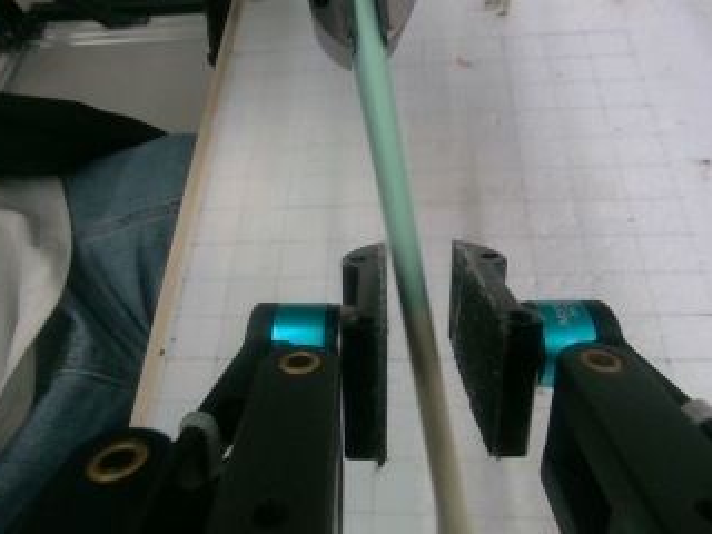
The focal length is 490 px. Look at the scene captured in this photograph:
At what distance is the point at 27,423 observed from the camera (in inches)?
11.00

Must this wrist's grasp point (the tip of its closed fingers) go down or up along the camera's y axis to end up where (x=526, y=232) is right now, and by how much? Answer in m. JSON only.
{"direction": "up", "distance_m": 0.022}

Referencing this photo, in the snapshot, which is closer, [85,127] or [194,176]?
[194,176]

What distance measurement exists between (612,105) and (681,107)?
34 mm

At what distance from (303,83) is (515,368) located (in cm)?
25.6

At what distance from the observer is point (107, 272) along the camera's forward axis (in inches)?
13.05

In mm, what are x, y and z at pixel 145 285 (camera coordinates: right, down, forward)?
(-142, 13, 331)

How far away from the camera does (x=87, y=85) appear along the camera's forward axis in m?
1.313

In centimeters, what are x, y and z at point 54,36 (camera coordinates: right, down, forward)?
(-87.5, -67.0, 141.9)

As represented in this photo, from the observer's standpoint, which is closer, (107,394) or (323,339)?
(323,339)

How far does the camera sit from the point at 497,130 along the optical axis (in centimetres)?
25.5

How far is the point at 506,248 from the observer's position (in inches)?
8.76

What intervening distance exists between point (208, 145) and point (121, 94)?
1.198 m

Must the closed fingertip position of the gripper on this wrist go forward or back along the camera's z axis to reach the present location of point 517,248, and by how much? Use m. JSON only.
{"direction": "forward", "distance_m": 0.110}

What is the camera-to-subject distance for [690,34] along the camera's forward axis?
0.880ft

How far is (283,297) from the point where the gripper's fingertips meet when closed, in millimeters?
123

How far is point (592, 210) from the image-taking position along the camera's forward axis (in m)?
0.225

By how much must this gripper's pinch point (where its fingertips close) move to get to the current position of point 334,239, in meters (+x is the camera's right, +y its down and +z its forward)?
(-0.022, -0.020, 0.124)

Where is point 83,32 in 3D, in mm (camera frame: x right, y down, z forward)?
(-790, -682, 1415)

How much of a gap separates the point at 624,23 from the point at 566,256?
16.5 centimetres

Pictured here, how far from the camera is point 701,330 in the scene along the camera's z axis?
19.4 centimetres

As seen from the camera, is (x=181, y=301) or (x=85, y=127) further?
(x=85, y=127)

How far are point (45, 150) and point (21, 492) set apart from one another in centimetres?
22.5

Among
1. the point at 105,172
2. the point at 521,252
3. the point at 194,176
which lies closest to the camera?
the point at 521,252

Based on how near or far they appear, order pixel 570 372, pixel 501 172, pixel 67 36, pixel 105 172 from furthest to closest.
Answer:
1. pixel 67 36
2. pixel 105 172
3. pixel 501 172
4. pixel 570 372

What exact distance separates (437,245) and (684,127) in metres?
0.144

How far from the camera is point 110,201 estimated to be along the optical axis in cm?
34.7
